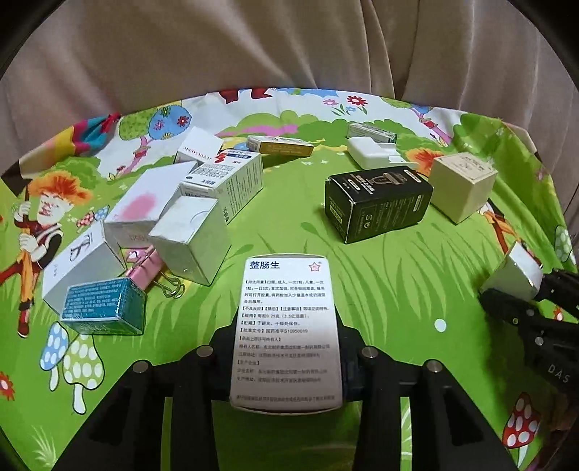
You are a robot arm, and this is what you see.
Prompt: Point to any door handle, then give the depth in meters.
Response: not in view

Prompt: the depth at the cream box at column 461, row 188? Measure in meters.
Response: around 0.156 meters

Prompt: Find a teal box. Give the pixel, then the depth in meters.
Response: column 103, row 306, 0.101 meters

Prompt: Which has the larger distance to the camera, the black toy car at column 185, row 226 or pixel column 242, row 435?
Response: black toy car not visible

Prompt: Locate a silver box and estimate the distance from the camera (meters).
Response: column 192, row 239, 0.116 meters

